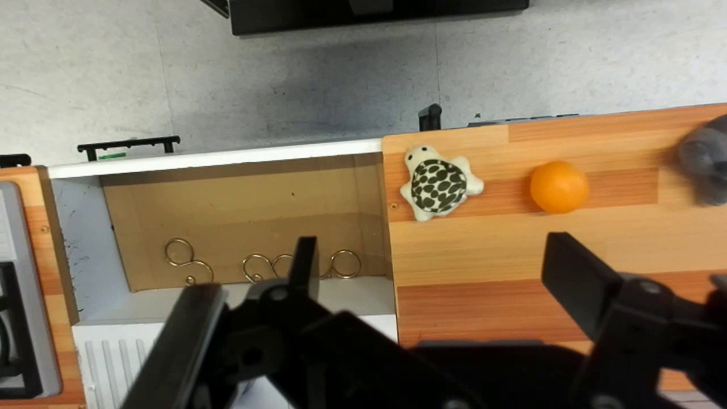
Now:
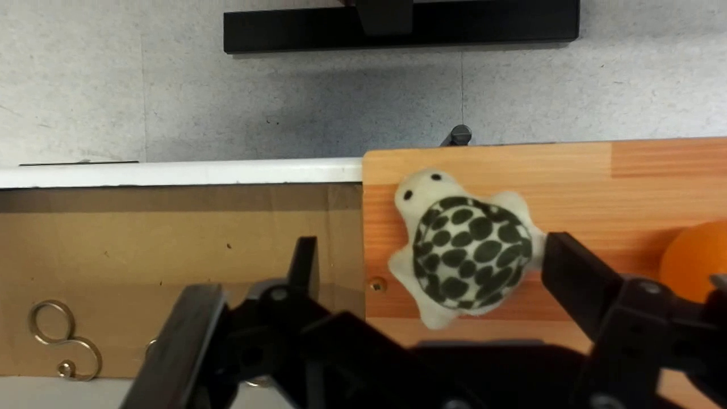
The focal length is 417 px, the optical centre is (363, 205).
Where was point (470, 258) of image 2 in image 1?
[436, 189]
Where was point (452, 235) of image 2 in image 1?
[428, 178]
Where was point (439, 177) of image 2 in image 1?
[426, 149]
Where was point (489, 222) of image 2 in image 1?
[446, 172]
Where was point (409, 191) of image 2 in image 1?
[410, 155]
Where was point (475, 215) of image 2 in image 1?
[440, 168]
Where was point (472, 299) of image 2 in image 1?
[437, 207]
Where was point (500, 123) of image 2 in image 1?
[469, 82]
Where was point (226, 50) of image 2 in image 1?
[234, 33]
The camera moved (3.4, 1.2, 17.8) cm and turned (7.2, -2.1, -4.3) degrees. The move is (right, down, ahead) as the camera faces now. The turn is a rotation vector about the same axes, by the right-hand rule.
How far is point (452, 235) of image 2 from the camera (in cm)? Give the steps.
Same point in image 1: (428, 178)
Lens distortion: small
With the camera's turn undone = (428, 178) rotated by (-7.2, 2.1, 4.3) degrees = (444, 236)
Shift in x = 444 - 452 = -8 px, too small to triangulate
Estimated depth ≈ 16.7 cm
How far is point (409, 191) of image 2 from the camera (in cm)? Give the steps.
Same point in image 1: (410, 155)
Lens distortion: small
With the camera's turn undone = (410, 155) rotated by (-7.2, 2.1, 4.3) degrees = (427, 212)
Shift in y = 212 - 191 = 21 px
Pixels from centre = 212 - 205 = 7 px
Depth = (focal length × move down - pixels from centre × move ahead) / shift = (417 × 1.2 - 7 × 17.8) / 21 = (500.4 - 124.6) / 21 = 375.8 / 21 = 17.9 cm
